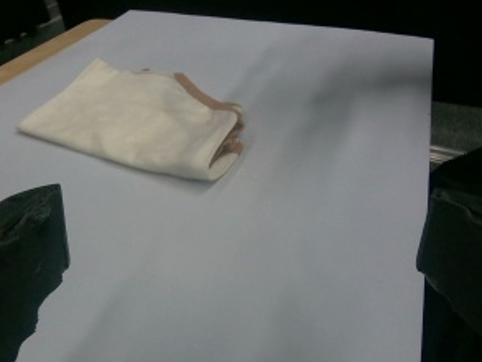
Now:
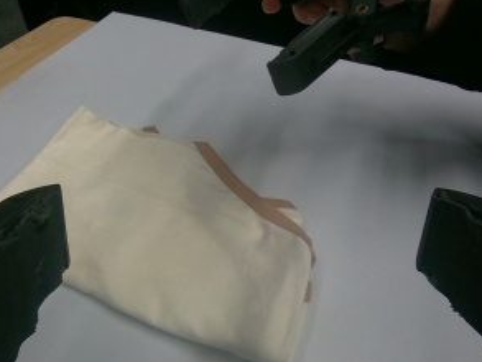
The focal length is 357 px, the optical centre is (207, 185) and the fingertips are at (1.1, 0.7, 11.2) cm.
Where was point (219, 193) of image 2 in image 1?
[186, 100]
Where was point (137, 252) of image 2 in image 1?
[125, 131]
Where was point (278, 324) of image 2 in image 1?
[205, 150]
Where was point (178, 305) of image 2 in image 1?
[146, 152]
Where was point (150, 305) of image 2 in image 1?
[129, 154]
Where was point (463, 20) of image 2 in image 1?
out of view
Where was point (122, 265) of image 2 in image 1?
[115, 138]
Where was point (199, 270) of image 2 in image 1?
[164, 137]
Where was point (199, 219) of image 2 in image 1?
[170, 113]
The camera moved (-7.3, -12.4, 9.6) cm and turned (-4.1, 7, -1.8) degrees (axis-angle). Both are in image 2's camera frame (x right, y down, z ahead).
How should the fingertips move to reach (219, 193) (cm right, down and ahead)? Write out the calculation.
Same point in image 1: (186, 100)
Lens distortion: small
Without the rotation = (186, 100) rotated by (4.1, -7, 1.8) degrees = (144, 70)
Shift in y = 70 - 193 = -123 px
Pixels from centre = 70 - 185 = -115 px
Depth = (focal length × move down - pixels from centre × move ahead) / shift = (357 × (-12.4) - (-115) × 9.6) / (-123) = (-4426.8 - (-1104)) / (-123) = -3322.8 / (-123) = 27.0 cm
Right of the camera = (x - centre x) × depth / focal length = (219 - 207) × 27.0 / 357 = 0.9 cm
Down from the camera = (y - centre y) × depth / focal length = (193 - 185) × 27.0 / 357 = 0.6 cm
Offset = (right, down, depth) - fingertips = (0.9, 0.6, 27.0) - (1.1, 0.7, 11.2) = (-0.2, -0.1, 15.8) cm
Would closing now pinch that exact spot? no
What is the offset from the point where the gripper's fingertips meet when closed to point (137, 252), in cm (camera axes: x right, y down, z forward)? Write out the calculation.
Same point in image 1: (125, 131)
Lens distortion: small
Without the rotation = (125, 131) rotated by (4.1, -7, 1.8) degrees = (78, 99)
Shift in y = 99 - 252 = -153 px
Pixels from centre = 99 - 185 = -86 px
Depth = (focal length × move down - pixels from centre × move ahead) / shift = (357 × (-12.4) - (-86) × 9.6) / (-153) = (-4426.8 - (-825.6)) / (-153) = -3601.2 / (-153) = 23.5 cm
Right of the camera = (x - centre x) × depth / focal length = (137 - 207) × 23.5 / 357 = -4.6 cm
Down from the camera = (y - centre y) × depth / focal length = (252 - 185) × 23.5 / 357 = 4.4 cm
Offset = (right, down, depth) - fingertips = (-4.6, 4.4, 23.5) - (1.1, 0.7, 11.2) = (-5.7, 3.7, 12.3) cm
Would closing now pinch that exact spot? no
